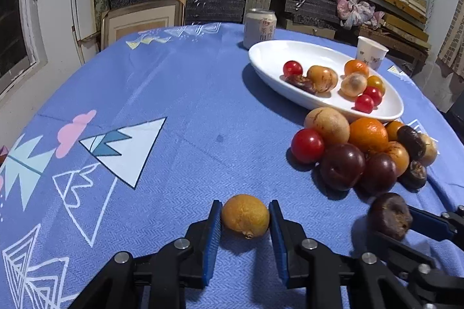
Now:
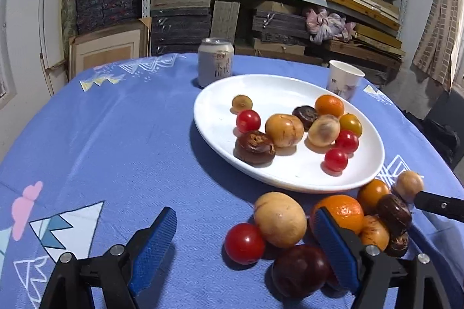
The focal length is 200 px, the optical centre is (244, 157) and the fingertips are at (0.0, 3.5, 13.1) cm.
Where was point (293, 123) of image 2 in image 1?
[330, 71]
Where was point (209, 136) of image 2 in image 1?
[265, 71]
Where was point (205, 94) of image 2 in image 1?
[255, 49]
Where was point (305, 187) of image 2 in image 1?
[344, 110]
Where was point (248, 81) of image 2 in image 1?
[290, 45]
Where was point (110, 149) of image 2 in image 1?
[169, 84]
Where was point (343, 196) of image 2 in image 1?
[371, 119]
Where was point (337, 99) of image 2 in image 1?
[364, 64]
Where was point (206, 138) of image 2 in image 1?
[262, 73]
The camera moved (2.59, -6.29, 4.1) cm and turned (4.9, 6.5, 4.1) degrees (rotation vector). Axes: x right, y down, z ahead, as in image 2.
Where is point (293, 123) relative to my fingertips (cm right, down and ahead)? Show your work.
Match in image 1: (330, 71)
Lens distortion: too large to triangulate
Depth by eye ~ 20.9 cm
Right of the camera ~ 5.3 cm
Down from the camera ~ -3.7 cm
Offset = (right, down, depth) - fingertips = (5.3, -3.7, 20.9) - (0.0, 3.5, 13.1) = (5.3, -7.2, 7.8) cm
If I closed now, would that point be between the fingertips? no
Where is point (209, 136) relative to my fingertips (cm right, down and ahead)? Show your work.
Match in image 1: (265, 71)
Lens distortion: too large to triangulate
Depth by eye ~ 18.6 cm
Right of the camera = (x - centre x) * depth / focal length = (209 - 244) * 18.6 / 200 = -3.3 cm
Down from the camera = (y - centre y) * depth / focal length = (136 - 157) * 18.6 / 200 = -2.0 cm
Offset = (right, down, depth) - fingertips = (-3.3, -2.0, 18.6) - (0.0, 3.5, 13.1) = (-3.3, -5.5, 5.5) cm
If I closed now, would that point be between the fingertips? no
